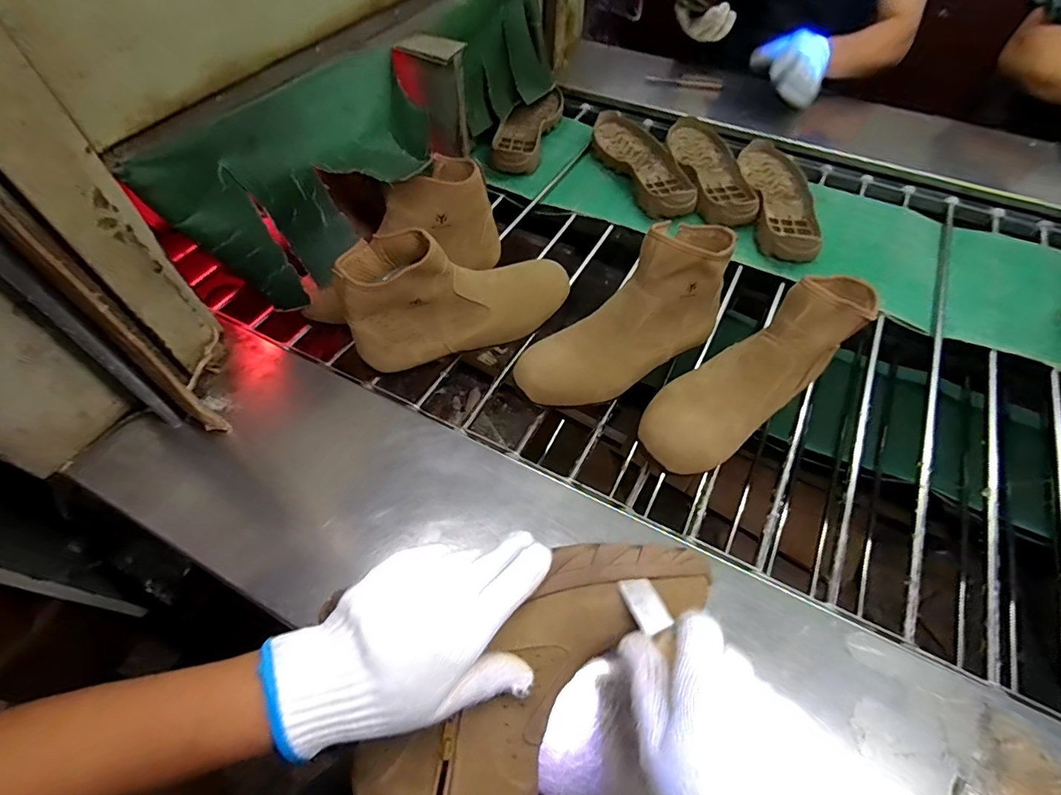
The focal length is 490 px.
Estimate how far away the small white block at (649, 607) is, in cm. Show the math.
Edges: (629, 579), (661, 632)
Real size ≈ 4.3 cm
Size in pixels = √((661 - 629)² + (632 - 579)²) = 62 px
Distance from the camera = focal length · real size / size in pixels = 490 · 4.3 / 62 = 34.0 cm
